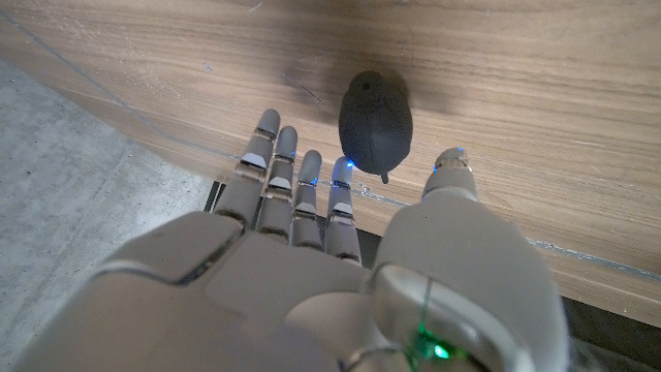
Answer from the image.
> What's the depth of the air blower in this frame, in inches?
5.1
> Which is nearer to us in this shot, the spot at <224, 21> or the spot at <522, 73>?
spot at <522, 73>
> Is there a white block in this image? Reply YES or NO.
NO
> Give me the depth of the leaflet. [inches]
not in view
> Measure how far the spot at <357, 141> and the spot at <324, 51> are from each other. [inches]
2.5
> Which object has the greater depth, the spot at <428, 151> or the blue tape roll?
not in frame
